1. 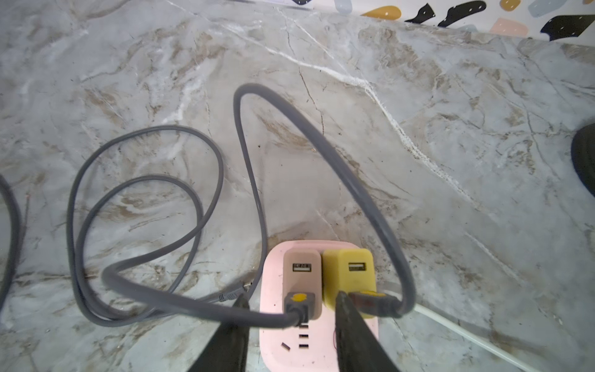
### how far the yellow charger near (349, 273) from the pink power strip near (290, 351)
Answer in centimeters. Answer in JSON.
{"value_cm": 8.3}

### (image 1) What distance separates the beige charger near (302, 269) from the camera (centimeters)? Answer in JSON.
{"value_cm": 13.8}

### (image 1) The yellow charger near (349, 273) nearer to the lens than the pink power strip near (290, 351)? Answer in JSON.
{"value": true}

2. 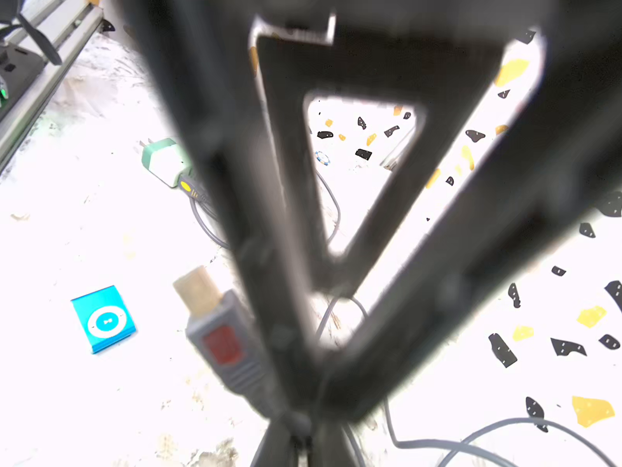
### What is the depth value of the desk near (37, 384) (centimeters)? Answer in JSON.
{"value_cm": 16.0}

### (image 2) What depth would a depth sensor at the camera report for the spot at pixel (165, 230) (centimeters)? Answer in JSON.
{"value_cm": 27.0}

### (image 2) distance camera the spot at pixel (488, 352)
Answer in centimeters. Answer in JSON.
{"value_cm": 50.4}

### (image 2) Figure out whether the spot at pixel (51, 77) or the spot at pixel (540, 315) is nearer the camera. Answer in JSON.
{"value": "spot at pixel (51, 77)"}

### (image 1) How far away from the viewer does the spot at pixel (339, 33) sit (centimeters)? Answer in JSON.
{"value_cm": 30.3}

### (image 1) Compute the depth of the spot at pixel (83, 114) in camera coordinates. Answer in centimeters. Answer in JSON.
{"value_cm": 25.7}

